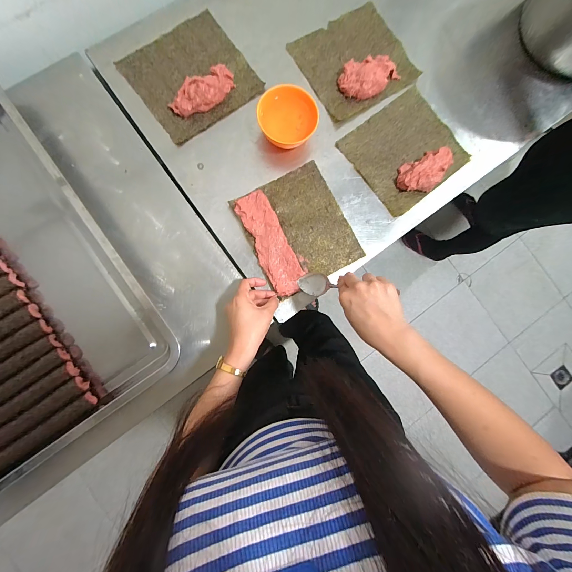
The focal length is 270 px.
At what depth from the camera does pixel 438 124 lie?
523 millimetres

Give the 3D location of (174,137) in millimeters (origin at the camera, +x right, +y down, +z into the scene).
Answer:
(-202, -269, 480)

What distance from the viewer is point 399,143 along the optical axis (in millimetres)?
520

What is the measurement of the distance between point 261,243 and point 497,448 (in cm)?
40.7

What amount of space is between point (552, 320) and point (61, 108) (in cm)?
210.7

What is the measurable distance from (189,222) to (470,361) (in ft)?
5.05

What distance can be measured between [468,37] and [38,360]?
1013 mm

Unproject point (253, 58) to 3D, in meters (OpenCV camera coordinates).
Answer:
(-0.061, -0.429, 0.500)

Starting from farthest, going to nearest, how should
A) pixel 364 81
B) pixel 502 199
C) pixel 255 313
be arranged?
1. pixel 502 199
2. pixel 364 81
3. pixel 255 313

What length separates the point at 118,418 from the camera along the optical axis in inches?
17.38

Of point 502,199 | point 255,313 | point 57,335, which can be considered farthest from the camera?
point 502,199

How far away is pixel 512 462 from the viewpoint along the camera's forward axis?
26.6 centimetres

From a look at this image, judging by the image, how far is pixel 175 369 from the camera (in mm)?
462

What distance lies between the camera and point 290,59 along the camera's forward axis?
0.51 m

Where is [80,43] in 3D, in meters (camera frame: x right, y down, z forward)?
(-0.373, -0.438, 0.480)

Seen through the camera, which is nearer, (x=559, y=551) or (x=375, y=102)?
(x=559, y=551)

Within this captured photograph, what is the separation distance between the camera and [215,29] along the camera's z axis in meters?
0.49

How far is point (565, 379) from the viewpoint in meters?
1.39

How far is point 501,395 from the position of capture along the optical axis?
4.433 ft

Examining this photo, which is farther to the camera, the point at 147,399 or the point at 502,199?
the point at 502,199

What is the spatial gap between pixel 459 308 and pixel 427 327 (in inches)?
7.78

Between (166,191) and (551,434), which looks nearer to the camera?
(166,191)

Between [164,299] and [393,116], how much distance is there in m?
0.56
